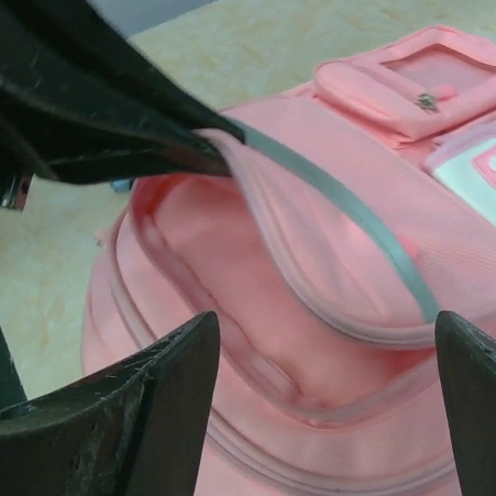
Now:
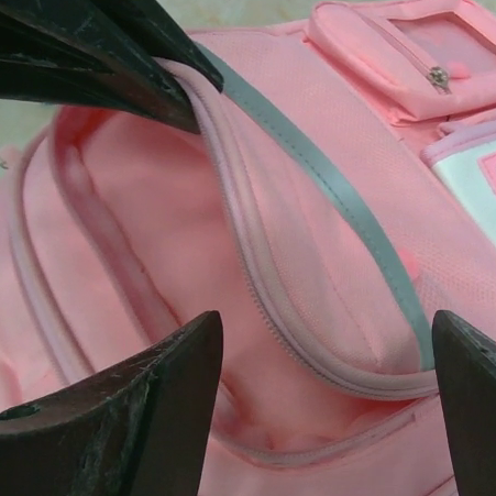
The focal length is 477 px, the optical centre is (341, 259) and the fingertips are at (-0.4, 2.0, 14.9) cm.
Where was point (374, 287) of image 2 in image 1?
[380, 267]
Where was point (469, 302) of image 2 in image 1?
[468, 271]
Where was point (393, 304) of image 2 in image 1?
[396, 276]
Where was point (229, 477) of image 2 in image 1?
[295, 437]
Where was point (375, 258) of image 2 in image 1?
[380, 247]
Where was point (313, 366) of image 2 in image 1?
[342, 331]
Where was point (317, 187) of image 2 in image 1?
[328, 201]
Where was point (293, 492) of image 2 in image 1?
[346, 445]
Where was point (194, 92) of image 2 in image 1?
[223, 147]
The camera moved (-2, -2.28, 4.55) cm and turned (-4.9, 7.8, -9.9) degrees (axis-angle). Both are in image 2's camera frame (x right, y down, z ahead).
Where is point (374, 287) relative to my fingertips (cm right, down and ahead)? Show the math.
Same point in image 1: (380, 267)
Lens distortion: small
With the camera's turn undone = (380, 267) rotated by (4.9, -7.8, 9.9) degrees = (317, 227)
Disparity in y = 227 - 287 = -60 px
Pixels from centre = 227 - 259 = -32 px
Depth = (focal length * move down - pixels from centre * move ahead) / disparity = (477 * (-2.28) - (-32) * 4.55) / (-60) = (-1087.56 - (-145.6)) / (-60) = -941.96 / (-60) = 15.7 cm
Right of the camera = (x - centre x) * depth / focal length = (374 - 341) * 15.7 / 477 = 1.1 cm
Down from the camera = (y - centre y) * depth / focal length = (287 - 259) * 15.7 / 477 = 0.9 cm
Offset = (right, down, depth) - fingertips = (1.1, 0.9, 15.7) - (-0.4, 2.0, 14.9) = (1.5, -1.1, 0.8) cm
Between the fingers? maybe
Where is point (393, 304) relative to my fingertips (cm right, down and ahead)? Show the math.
Same point in image 1: (396, 276)
Lens distortion: small
With the camera's turn undone = (396, 276) rotated by (4.9, -7.8, 9.9) degrees = (331, 239)
Disparity in y = 239 - 304 = -65 px
Pixels from centre = 239 - 259 = -20 px
Depth = (focal length * move down - pixels from centre * move ahead) / disparity = (477 * (-2.28) - (-20) * 4.55) / (-65) = (-1087.56 - (-91)) / (-65) = -996.56 / (-65) = 15.3 cm
Right of the camera = (x - centre x) * depth / focal length = (393 - 341) * 15.3 / 477 = 1.7 cm
Down from the camera = (y - centre y) * depth / focal length = (304 - 259) * 15.3 / 477 = 1.4 cm
Offset = (right, down, depth) - fingertips = (1.7, 1.4, 15.3) - (-0.4, 2.0, 14.9) = (2.1, -0.6, 0.4) cm
Between the fingers? maybe
